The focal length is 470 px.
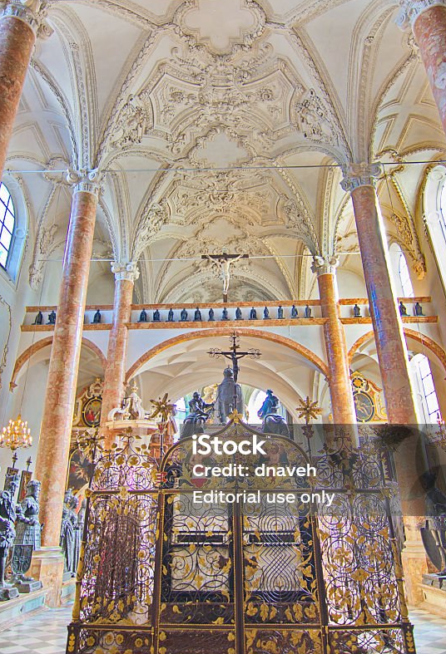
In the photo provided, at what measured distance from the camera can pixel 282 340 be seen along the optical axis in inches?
558

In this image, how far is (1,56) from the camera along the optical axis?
6.54 m

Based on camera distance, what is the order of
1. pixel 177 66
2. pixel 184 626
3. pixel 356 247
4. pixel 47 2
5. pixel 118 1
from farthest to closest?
pixel 356 247 > pixel 177 66 > pixel 118 1 > pixel 47 2 > pixel 184 626

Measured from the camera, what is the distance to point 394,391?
8.17 m

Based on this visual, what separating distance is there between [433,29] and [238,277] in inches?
587

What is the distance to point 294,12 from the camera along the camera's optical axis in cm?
1050

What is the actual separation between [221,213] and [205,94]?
485 centimetres

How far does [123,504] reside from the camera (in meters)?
4.20

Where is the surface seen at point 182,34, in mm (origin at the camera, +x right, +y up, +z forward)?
(-956, 6978, 11182)

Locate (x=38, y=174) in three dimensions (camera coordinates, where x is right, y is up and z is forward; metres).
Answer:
(-5.61, 4.64, 14.38)

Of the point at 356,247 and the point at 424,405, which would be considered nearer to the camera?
the point at 424,405

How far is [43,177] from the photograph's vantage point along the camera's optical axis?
14.5 m

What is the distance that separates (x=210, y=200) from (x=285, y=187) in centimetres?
280

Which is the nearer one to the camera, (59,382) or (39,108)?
(59,382)

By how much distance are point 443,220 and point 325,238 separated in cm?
344

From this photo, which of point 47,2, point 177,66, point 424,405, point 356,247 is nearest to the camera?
point 47,2

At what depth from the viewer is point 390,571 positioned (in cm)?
388

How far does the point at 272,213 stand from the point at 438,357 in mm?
7420

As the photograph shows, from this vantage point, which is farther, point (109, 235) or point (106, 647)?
point (109, 235)

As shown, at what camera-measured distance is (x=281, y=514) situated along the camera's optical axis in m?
4.27

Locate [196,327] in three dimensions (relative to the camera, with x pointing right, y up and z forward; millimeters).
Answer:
(-809, -27, 14583)

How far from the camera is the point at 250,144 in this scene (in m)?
14.0

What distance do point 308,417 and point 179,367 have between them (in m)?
12.4
